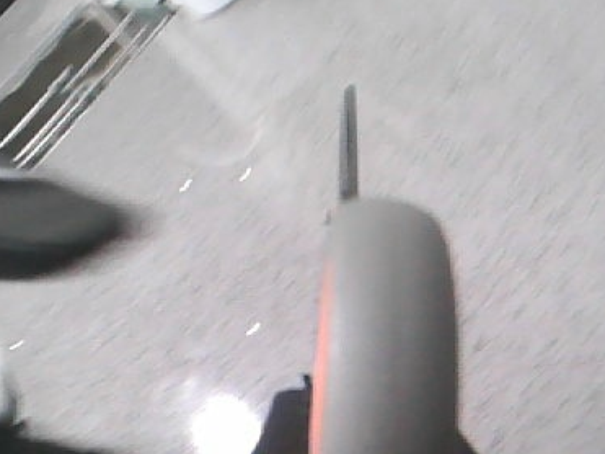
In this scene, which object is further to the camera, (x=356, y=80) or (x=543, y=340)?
(x=356, y=80)

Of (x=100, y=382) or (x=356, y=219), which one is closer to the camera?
(x=356, y=219)

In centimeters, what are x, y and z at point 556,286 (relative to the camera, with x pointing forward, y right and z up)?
(38.9, 12.6, -3.0)

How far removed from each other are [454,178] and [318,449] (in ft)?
1.479

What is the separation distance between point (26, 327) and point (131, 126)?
10.83 inches

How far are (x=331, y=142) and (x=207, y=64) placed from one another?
0.343 m

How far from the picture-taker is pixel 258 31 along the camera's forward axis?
88.1cm

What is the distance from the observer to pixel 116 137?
3.117ft

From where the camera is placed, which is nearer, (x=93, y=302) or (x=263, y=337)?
(x=263, y=337)

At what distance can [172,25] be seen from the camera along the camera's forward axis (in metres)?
1.105

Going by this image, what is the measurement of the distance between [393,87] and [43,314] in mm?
398

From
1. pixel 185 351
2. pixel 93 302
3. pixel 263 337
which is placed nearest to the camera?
pixel 263 337

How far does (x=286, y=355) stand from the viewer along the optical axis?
497mm

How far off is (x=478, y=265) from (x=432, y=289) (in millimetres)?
380

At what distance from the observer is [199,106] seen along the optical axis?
85.5cm

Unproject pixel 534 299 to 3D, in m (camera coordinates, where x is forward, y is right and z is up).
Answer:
(0.393, 0.116, -0.036)

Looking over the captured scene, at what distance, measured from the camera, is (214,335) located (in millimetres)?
562

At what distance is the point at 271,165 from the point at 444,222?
226mm

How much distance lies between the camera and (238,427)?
18.98 inches

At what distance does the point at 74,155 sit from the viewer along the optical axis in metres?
1.002

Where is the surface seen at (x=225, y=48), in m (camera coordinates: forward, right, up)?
(0.915, -0.086, 0.202)

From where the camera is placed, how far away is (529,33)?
54.6 centimetres

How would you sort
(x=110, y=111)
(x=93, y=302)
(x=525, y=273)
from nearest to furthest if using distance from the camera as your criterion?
(x=525, y=273) < (x=93, y=302) < (x=110, y=111)
